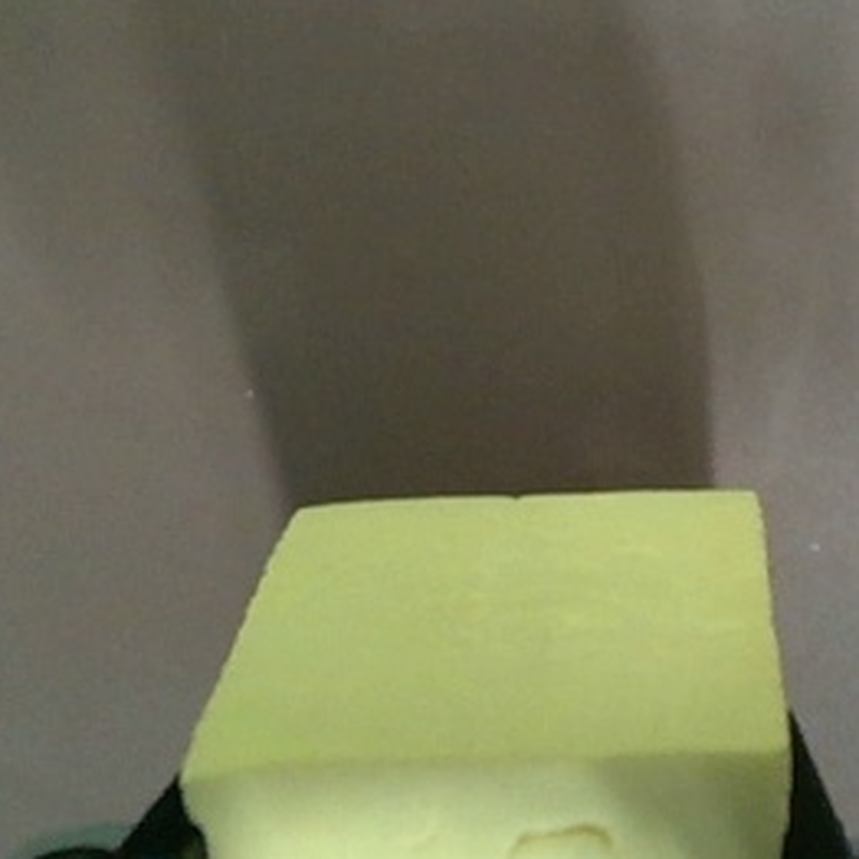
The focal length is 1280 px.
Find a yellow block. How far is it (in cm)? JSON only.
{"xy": [486, 772], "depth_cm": 11.6}
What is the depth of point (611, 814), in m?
0.116
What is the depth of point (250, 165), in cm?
19.9
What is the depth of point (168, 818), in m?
0.128
